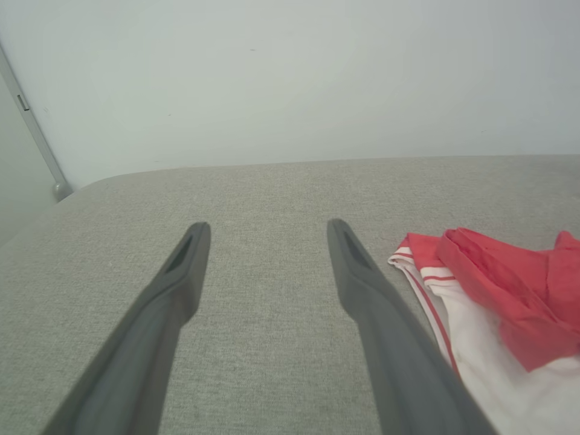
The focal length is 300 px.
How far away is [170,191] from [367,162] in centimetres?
30.1

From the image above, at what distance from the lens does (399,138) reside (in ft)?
2.14

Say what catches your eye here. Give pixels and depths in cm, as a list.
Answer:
- grey strip (18, 103): 62.9 cm
- garment (549, 313): 15.2 cm

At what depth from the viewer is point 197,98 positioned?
2.079 ft

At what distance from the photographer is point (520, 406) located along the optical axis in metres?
0.17

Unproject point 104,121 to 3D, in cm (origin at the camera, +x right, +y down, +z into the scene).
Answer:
(-44.1, -23.0, 67.6)

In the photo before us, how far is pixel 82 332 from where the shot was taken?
0.752ft

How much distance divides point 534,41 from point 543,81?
0.08m

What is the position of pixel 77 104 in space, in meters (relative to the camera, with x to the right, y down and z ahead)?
(-0.496, -0.264, 0.655)

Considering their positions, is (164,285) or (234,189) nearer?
(164,285)

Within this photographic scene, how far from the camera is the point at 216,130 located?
0.67 m

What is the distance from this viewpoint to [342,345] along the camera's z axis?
21.1cm

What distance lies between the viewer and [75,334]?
228mm

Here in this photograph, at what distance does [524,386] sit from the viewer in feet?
0.60

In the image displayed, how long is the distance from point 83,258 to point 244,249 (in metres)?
0.17

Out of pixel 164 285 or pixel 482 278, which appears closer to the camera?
pixel 164 285

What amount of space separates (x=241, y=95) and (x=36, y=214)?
0.58 meters

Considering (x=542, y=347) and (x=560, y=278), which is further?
(x=560, y=278)
